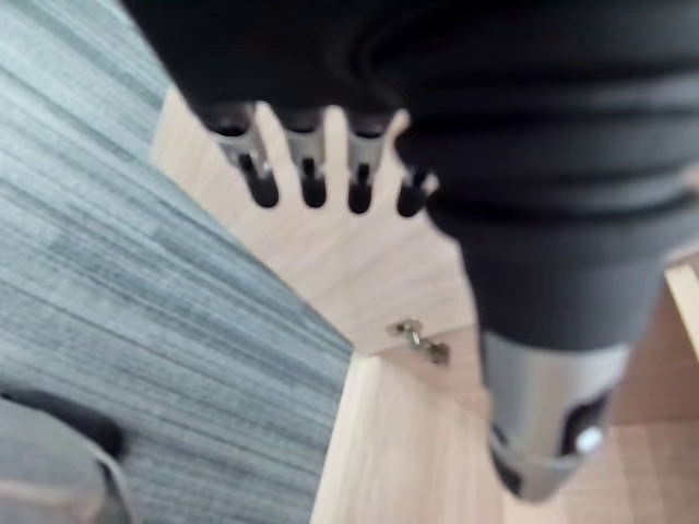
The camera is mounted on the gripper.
How far off is pixel (94, 177) from whoever took this picture (millimetres)? Return JSON. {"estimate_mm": 436}
Camera-wise, pixel (82, 349) or pixel (209, 242), which is closer? Return JSON. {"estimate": "pixel (82, 349)"}
Which one is less deep in the scene, pixel (27, 216) or pixel (96, 84)? Return JSON. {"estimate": "pixel (27, 216)"}
From where this photo was taken, how far away is pixel (92, 70) (millimetres)? Return JSON. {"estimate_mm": 488}
